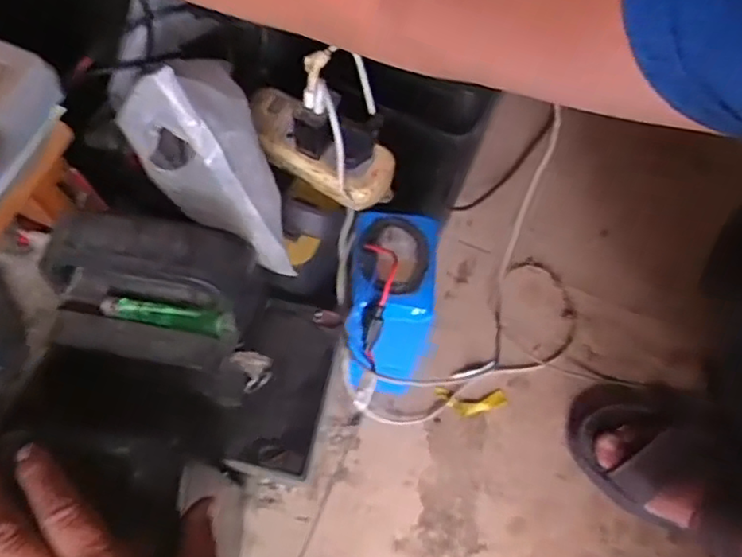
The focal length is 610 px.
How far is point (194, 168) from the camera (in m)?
0.37
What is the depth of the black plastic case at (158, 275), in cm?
38.9
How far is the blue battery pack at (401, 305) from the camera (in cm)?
49.4
